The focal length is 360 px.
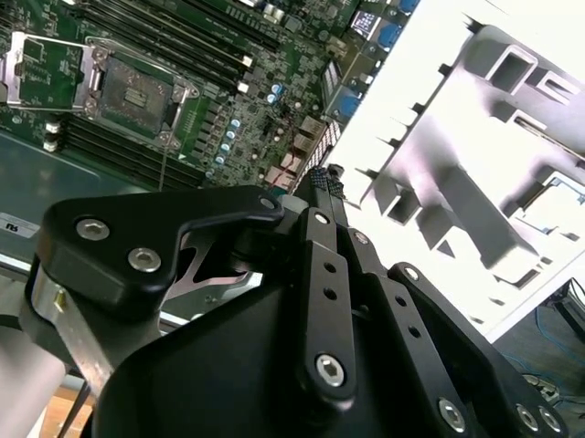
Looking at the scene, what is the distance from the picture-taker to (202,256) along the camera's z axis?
0.10 meters

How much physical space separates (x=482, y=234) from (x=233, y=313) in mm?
276

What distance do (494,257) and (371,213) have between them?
0.516 feet

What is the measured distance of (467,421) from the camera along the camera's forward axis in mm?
65

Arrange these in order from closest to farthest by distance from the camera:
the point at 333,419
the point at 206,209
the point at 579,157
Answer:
the point at 333,419 → the point at 206,209 → the point at 579,157

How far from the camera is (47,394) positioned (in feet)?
1.30

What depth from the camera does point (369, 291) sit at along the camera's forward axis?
0.10 m

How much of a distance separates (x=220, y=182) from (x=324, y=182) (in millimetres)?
233

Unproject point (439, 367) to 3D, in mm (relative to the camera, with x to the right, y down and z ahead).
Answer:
(31, 32, 76)

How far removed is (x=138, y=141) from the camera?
352 millimetres

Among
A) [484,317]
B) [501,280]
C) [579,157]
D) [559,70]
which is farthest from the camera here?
[484,317]

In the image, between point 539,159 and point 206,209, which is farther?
point 539,159

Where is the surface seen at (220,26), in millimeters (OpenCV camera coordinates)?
(-58, -158, 297)

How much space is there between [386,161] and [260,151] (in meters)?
0.13

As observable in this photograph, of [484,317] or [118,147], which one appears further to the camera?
[484,317]

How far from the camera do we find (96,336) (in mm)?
67

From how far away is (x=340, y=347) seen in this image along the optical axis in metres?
0.07

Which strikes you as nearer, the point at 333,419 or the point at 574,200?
the point at 333,419

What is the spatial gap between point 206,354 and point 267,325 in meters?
0.02

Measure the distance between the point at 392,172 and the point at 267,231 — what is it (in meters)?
0.30

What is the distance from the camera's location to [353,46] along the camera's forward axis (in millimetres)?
233

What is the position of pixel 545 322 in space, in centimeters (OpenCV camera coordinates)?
(115.1, 47.7, 162.2)

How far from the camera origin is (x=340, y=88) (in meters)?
0.22
